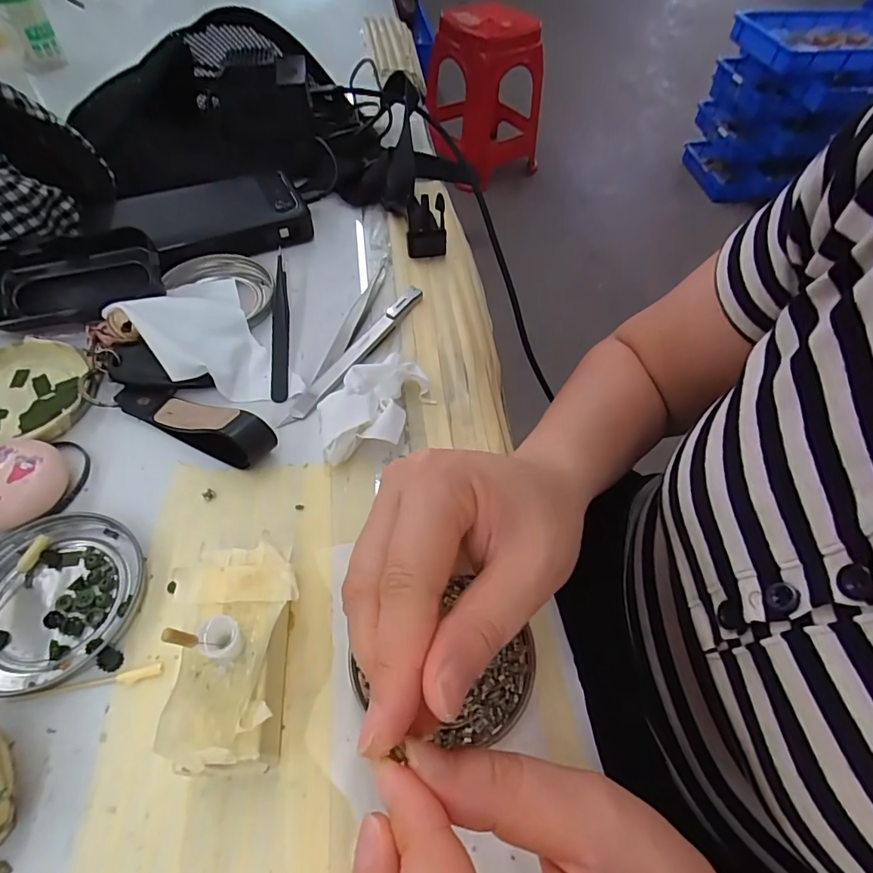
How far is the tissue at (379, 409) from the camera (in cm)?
28.4
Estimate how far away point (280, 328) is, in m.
0.323
